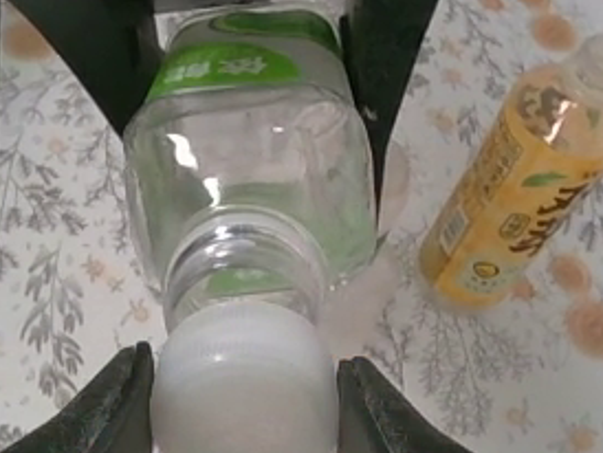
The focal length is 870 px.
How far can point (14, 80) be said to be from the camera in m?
0.597

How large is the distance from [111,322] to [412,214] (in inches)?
8.44

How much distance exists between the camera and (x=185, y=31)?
0.755 feet

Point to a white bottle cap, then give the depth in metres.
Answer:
[247, 394], 0.137 metres

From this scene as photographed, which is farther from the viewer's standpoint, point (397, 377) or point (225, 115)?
point (397, 377)

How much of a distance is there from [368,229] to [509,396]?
35.5 centimetres

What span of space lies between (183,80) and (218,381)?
0.090 metres

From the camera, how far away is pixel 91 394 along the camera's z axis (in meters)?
0.119

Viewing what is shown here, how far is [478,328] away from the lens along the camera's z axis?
0.553 metres

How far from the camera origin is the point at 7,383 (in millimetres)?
483

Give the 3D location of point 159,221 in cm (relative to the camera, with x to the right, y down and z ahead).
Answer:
(-3.1, -0.1, 19.1)

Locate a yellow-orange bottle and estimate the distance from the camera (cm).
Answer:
[533,170], 42.6 cm

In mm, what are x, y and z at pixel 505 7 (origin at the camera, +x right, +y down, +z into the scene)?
(164, -176, 715)

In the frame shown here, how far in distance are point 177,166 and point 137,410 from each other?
0.077 metres

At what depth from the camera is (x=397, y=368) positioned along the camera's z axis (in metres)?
0.529

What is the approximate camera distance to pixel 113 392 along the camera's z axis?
0.392 ft

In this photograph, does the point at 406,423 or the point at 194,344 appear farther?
the point at 194,344

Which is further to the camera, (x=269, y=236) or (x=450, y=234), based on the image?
(x=450, y=234)

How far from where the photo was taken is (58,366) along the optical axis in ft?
1.621
